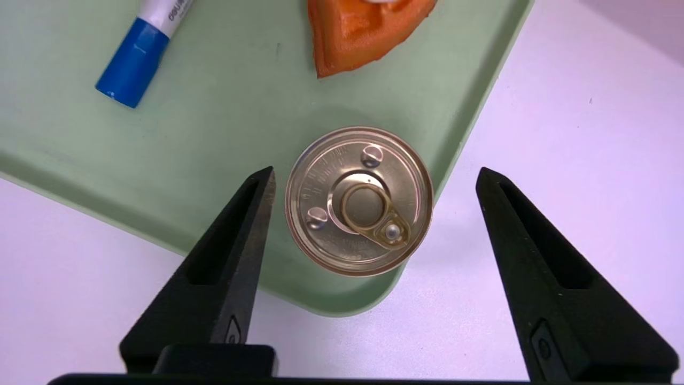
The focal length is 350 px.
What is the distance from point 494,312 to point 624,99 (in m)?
0.153

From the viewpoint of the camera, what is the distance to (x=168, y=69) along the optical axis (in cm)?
17.2

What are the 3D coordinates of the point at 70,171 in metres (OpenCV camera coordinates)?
(-0.135, -0.011, 0.169)

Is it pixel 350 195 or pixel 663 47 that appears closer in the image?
pixel 350 195

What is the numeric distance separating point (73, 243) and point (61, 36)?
101 mm

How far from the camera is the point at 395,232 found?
0.420 ft

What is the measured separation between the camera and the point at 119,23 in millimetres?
168

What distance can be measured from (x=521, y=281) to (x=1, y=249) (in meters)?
0.227

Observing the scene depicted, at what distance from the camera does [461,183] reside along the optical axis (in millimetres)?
199

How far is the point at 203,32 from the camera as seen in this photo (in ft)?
0.569

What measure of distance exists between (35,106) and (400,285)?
20.6 centimetres

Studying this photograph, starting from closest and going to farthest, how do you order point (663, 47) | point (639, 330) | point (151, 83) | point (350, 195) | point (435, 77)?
point (639, 330), point (350, 195), point (151, 83), point (435, 77), point (663, 47)

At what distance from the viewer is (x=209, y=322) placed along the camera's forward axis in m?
0.065

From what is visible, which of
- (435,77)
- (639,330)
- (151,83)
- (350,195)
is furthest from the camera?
(435,77)

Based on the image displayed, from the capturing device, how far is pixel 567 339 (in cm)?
6.6

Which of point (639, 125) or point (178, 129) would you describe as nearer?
point (178, 129)

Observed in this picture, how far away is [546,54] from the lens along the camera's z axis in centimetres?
20.2

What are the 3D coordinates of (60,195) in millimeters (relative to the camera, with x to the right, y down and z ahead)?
(-134, 0, 162)

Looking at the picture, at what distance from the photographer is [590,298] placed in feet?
0.234

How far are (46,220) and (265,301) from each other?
115mm

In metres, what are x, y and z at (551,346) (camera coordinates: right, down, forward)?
(0.043, 0.032, 0.072)

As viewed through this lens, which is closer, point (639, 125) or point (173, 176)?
point (173, 176)

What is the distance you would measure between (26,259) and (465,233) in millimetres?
229
